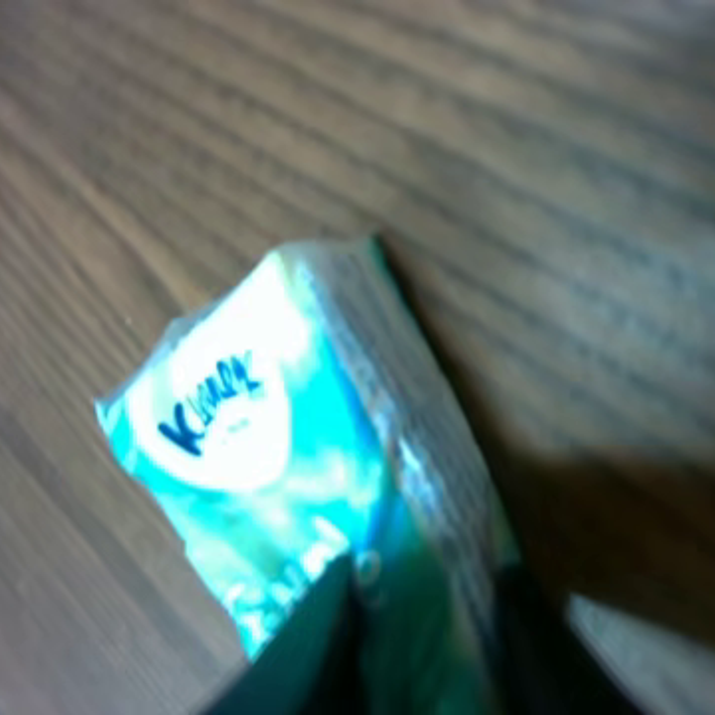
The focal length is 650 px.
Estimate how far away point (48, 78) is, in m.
0.138
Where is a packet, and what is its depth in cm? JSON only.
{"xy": [286, 428], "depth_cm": 8.8}
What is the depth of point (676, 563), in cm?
9.1
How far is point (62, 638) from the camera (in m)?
0.174
